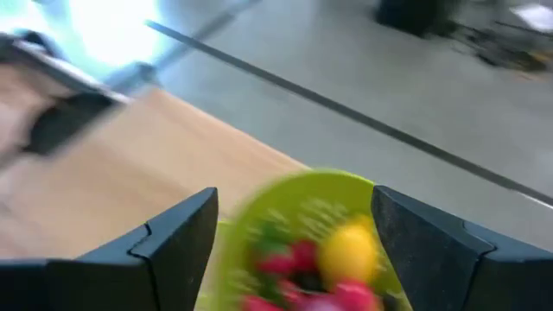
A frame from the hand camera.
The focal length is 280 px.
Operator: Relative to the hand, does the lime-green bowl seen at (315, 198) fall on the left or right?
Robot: right
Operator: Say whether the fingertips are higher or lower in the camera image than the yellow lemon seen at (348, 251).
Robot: higher
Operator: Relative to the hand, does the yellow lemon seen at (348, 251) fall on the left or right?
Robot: right
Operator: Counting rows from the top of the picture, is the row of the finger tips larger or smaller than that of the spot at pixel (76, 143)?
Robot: larger
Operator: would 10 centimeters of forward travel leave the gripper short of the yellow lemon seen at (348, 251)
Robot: no
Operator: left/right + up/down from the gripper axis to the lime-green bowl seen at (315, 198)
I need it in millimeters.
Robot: 23 right, then 58 down
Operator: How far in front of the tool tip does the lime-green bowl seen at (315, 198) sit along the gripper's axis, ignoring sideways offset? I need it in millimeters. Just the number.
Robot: 107
